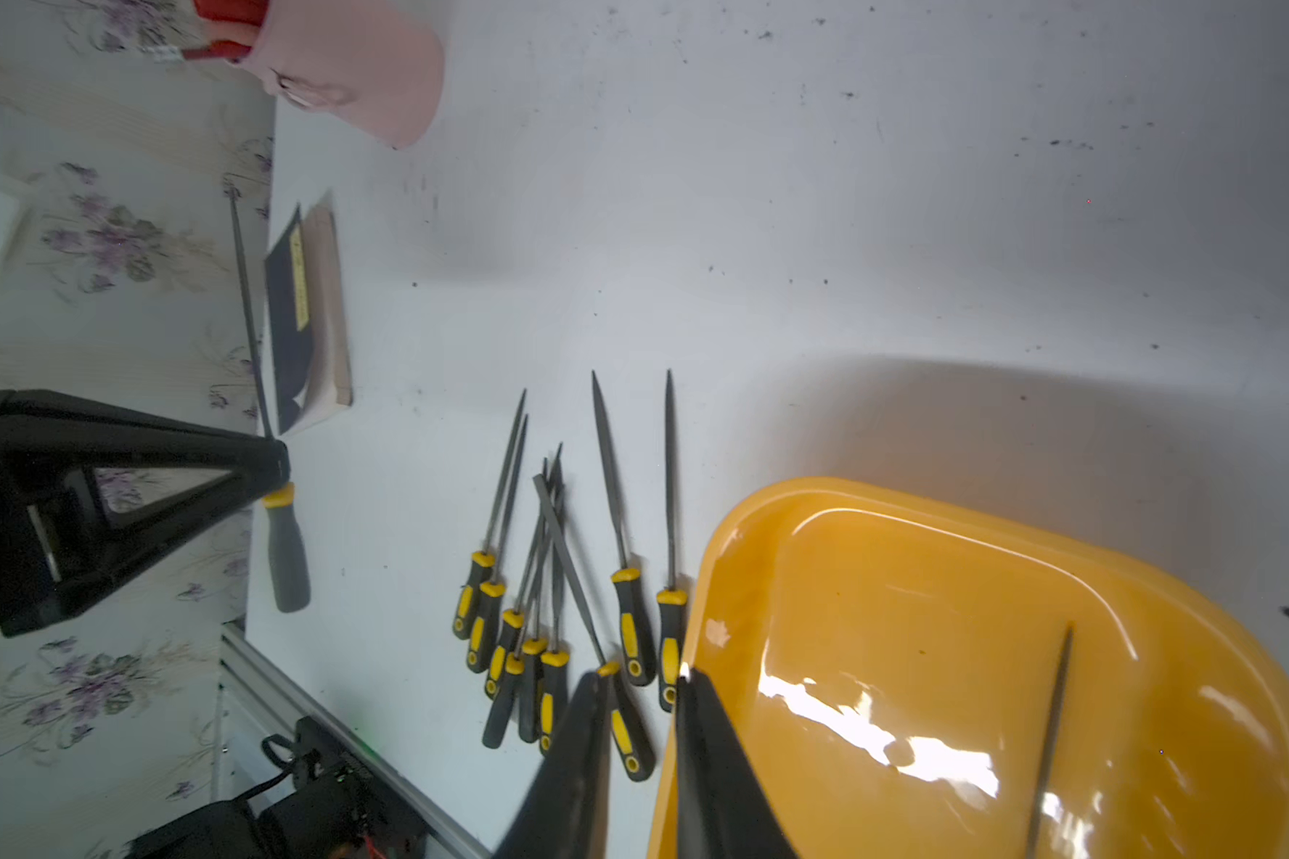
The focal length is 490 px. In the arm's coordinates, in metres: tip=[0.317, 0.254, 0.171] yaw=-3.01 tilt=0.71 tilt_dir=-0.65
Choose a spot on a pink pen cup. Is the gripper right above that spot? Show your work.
Pink pen cup: pixel (355, 78)
Going straight down, the gripper lands at: (814, 540)
Gap right in the image: about -0.299 m
Gap up in the image: about 0.280 m
Image right, in the arm's axes = (cos(yaw), sin(yaw)) = (cos(-3.01), sin(-3.01)) = (-0.991, -0.131)
Image up, in the arm's axes = (-sin(yaw), cos(yaw)) = (0.131, -0.991)
Move = gap right * image right + gap up * image up = -0.299 * (-0.991, -0.131) + 0.280 * (0.131, -0.991) = (0.333, -0.238) m
Goal = tip + move = (0.317, 0.254) + (0.333, -0.238) = (0.650, 0.016) m
Length of the move = sqrt(0.333^2 + (-0.238)^2) = 0.409 m
Lined up (within 0.02 m)? 0.409 >= 0.02, so no
